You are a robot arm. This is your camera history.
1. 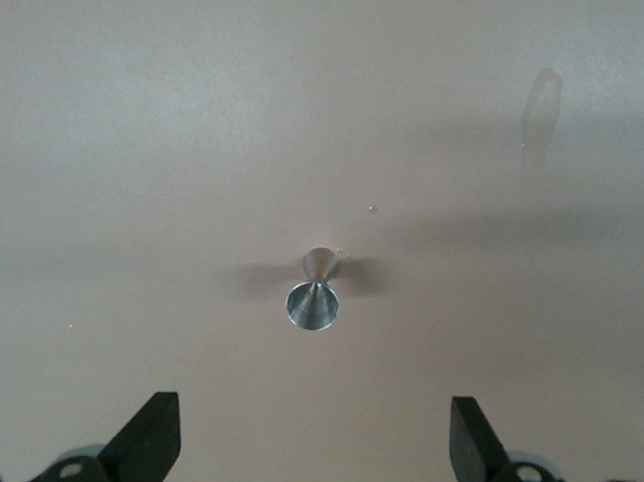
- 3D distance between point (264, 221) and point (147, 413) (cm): 38
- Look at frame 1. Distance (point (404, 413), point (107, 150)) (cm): 46
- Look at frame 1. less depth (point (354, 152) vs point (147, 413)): point (147, 413)
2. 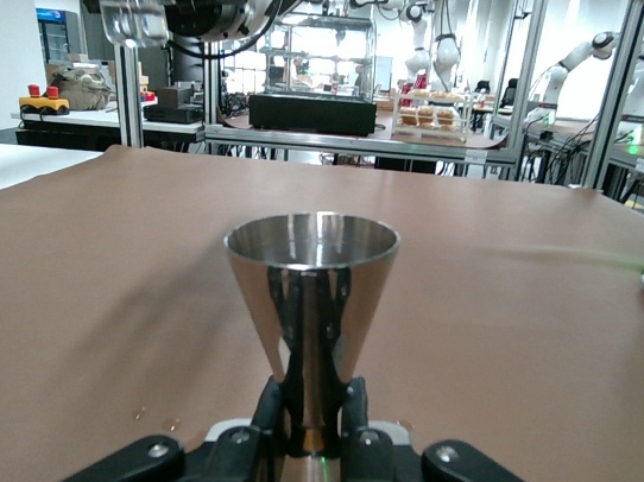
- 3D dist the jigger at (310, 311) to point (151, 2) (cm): 36
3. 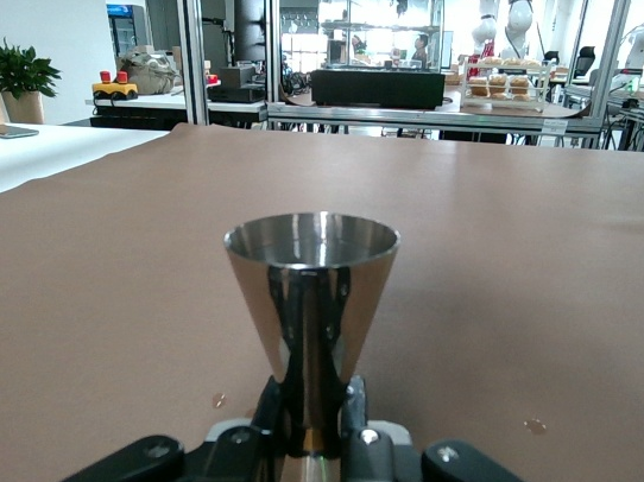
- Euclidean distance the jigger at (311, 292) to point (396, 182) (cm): 63
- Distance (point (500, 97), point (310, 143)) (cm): 114
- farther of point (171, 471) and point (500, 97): point (500, 97)
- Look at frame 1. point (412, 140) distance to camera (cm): 48
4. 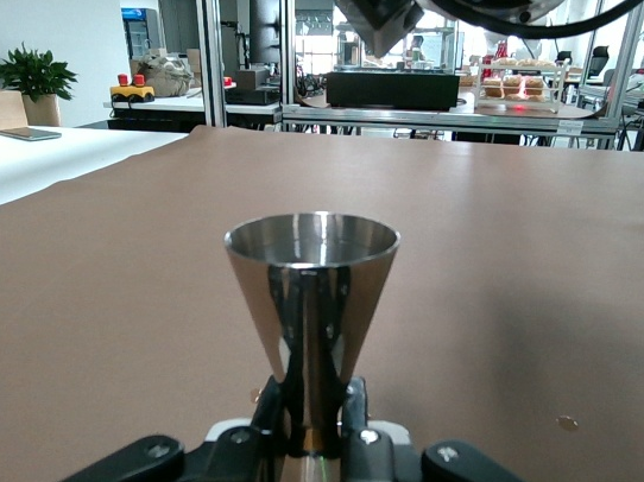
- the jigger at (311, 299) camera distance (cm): 11
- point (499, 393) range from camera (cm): 28
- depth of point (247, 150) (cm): 94
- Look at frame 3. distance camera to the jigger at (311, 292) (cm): 11
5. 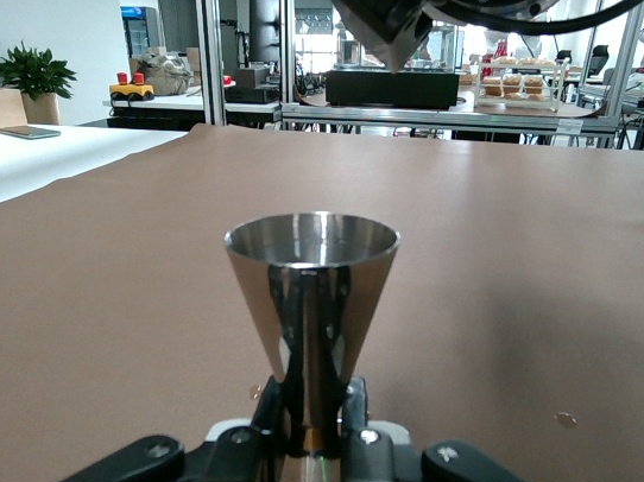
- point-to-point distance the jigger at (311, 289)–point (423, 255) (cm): 37
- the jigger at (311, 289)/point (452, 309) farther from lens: point (452, 309)
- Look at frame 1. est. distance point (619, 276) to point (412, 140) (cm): 29
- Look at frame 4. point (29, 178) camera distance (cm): 75
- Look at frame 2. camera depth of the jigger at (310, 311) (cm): 11
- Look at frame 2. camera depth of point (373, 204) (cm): 85
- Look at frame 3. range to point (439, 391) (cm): 28
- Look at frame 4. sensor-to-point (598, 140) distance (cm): 157
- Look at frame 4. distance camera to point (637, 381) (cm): 28
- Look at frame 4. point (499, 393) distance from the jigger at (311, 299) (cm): 21
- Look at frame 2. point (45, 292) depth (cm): 46
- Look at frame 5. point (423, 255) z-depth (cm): 47
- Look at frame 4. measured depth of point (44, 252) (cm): 47
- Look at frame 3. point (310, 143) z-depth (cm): 101
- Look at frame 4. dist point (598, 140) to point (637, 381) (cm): 156
